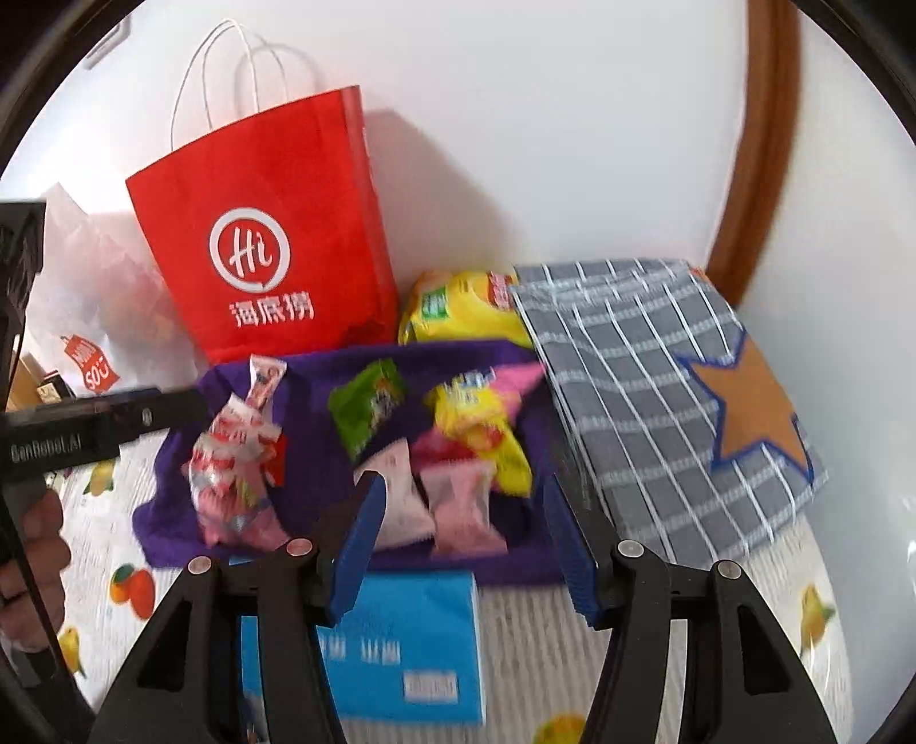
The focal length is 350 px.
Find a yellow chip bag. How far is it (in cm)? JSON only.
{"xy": [469, 303], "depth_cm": 35.6}
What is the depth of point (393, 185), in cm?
32.0
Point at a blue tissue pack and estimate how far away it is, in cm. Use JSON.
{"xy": [402, 657], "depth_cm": 13.2}
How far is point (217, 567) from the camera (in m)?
0.062
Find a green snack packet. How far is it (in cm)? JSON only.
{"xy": [360, 404], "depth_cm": 26.6}
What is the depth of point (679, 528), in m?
0.194
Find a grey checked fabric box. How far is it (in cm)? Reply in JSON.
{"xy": [615, 329], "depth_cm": 33.3}
